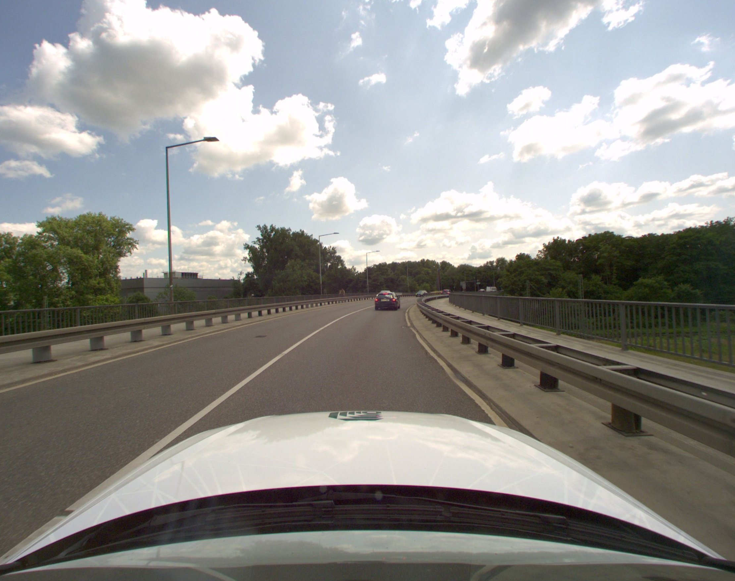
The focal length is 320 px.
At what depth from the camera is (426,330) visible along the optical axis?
11.8 m

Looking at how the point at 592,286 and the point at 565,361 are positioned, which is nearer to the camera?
the point at 565,361

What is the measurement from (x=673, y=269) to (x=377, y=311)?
88793mm

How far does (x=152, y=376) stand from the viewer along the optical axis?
5.60 meters

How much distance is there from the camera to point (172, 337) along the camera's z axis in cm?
992

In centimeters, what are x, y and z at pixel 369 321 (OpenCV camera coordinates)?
(5, 153, 1644)

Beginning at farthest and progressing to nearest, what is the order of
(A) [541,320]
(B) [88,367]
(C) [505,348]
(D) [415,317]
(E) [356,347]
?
(D) [415,317] → (A) [541,320] → (E) [356,347] → (B) [88,367] → (C) [505,348]

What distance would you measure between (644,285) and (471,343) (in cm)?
8139

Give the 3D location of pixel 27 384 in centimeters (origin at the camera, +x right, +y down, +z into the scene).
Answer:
(-570, 154, 508)

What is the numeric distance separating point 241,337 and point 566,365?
9.27 metres

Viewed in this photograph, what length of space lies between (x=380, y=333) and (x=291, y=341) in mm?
3435

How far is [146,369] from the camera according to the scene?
6.12 metres

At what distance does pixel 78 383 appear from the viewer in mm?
5163

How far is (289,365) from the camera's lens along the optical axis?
6500 mm

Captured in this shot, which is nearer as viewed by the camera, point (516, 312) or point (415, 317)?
point (516, 312)

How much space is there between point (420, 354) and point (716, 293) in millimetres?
102096

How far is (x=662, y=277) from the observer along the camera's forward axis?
221 ft

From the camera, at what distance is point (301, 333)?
11.6m

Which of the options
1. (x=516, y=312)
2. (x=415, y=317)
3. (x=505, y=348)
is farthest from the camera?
(x=415, y=317)

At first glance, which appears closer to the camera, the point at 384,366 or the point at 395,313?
the point at 384,366

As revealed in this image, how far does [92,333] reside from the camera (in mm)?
7181

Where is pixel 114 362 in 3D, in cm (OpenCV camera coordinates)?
(-559, 157, 681)

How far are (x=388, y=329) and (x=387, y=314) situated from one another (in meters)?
7.83
